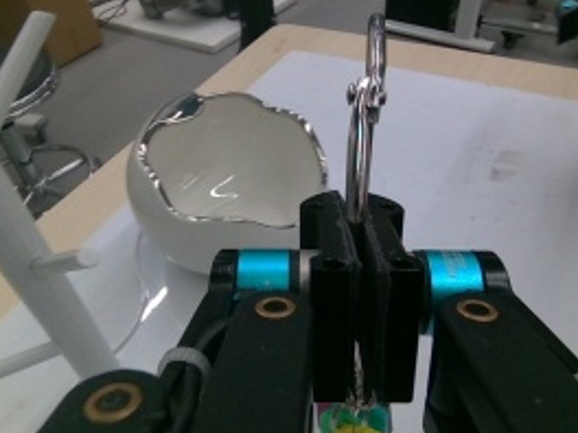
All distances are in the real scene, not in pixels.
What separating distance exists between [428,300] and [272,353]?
0.109 feet

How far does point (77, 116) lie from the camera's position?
5.681 feet

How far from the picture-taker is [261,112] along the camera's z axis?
358mm

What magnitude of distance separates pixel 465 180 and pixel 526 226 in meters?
0.068

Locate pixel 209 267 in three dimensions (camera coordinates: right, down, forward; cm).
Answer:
(-5.0, 3.2, 30.3)

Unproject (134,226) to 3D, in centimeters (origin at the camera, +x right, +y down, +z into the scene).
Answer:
(-12.6, 0.8, 39.1)

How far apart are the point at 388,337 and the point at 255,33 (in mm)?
1461

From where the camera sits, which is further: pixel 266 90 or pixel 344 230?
pixel 266 90

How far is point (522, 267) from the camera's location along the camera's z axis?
1.147 feet

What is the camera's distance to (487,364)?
0.060 m

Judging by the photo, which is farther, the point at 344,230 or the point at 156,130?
the point at 156,130

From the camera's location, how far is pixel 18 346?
1.072 feet

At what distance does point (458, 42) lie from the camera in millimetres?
1956

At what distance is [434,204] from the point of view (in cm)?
40.3

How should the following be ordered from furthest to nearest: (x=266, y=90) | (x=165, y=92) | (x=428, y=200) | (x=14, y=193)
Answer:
(x=165, y=92) → (x=266, y=90) → (x=428, y=200) → (x=14, y=193)

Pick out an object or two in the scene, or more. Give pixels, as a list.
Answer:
- ring [362,112]

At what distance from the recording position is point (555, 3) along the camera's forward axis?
2235mm

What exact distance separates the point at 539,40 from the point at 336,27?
896mm
